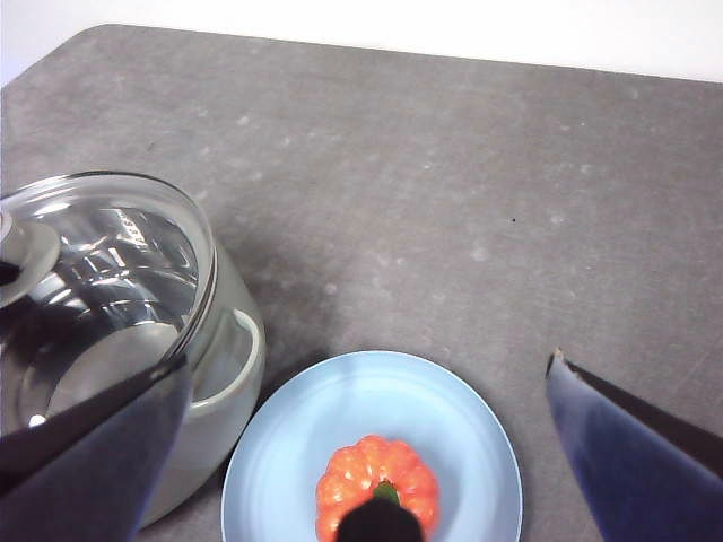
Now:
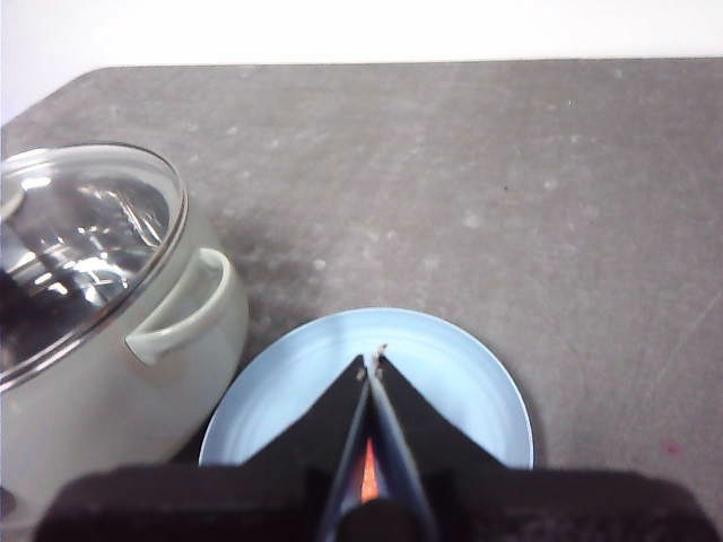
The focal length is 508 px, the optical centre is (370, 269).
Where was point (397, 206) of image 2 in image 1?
[407, 229]
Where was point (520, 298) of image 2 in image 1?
[519, 345]
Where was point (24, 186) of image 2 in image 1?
[48, 213]
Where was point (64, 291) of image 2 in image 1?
[85, 308]
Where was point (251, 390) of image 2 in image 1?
[267, 423]
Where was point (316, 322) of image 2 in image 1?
[329, 361]
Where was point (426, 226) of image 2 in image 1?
[435, 255]
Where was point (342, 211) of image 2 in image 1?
[354, 230]
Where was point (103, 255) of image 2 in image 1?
[124, 273]
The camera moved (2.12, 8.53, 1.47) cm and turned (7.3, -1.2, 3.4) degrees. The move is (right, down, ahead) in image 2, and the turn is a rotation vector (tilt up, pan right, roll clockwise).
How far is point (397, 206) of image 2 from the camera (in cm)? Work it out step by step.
Match in image 1: (407, 229)
Lens distortion: small
With the camera's turn undone = (407, 229) rotated by (-7.3, 1.2, -3.4) degrees = (417, 291)
Shift in y = 291 − 206 = 85 px
Pixels from centre = 291 − 269 = 22 px
Depth = (focal length × move down − pixels from centre × move ahead) / shift = (508 × 8.53 − 22 × 1.47) / 85 = (4333.24 − 32.34) / 85 = 4300.9 / 85 = 50.6 cm
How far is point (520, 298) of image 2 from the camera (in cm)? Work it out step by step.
Match in image 1: (519, 345)
Lens distortion: small
With the camera's turn undone = (519, 345) rotated by (-7.3, 1.2, -3.4) degrees = (541, 404)
Shift in y = 404 − 298 = 106 px
Pixels from centre = 404 − 269 = 135 px
Depth = (focal length × move down − pixels from centre × move ahead) / shift = (508 × 8.53 − 135 × 1.47) / 106 = (4333.24 − 198.45) / 106 = 4134.79 / 106 = 39.0 cm
